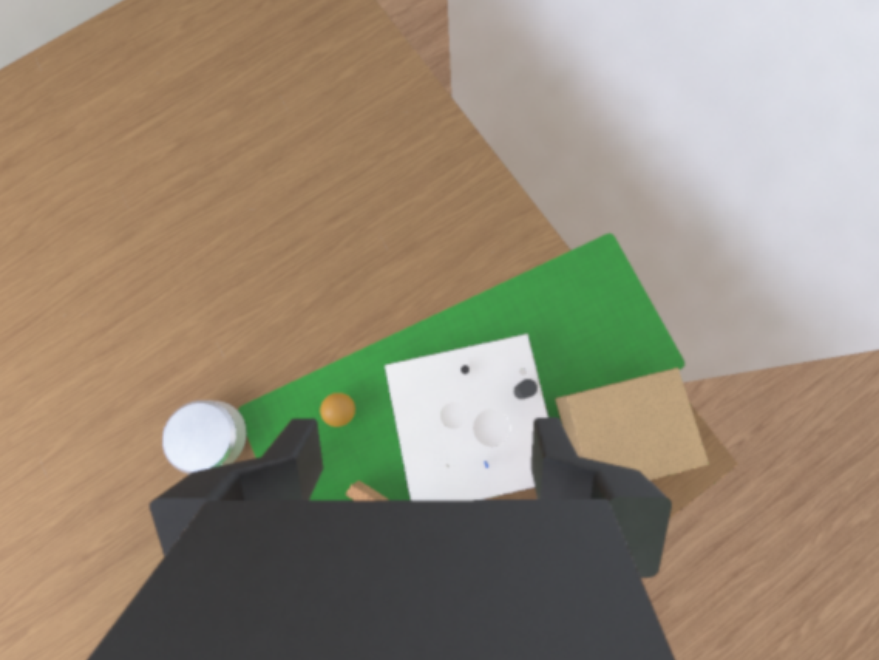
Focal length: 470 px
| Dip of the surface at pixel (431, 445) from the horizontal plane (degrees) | 0 |
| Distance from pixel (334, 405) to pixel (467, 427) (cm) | 15.7 |
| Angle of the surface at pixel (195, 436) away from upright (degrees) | 90 |
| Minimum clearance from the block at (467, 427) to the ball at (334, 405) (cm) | 4.7 |
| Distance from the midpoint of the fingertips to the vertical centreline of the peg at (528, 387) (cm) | 9.2 |
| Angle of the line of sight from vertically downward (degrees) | 11 |
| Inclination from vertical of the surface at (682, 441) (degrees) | 90 |
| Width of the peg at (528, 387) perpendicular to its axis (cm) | 2.0 |
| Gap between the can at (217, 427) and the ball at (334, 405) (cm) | 9.8 |
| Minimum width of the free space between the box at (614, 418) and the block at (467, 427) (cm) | 2.0 |
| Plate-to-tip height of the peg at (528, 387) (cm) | 6.0 |
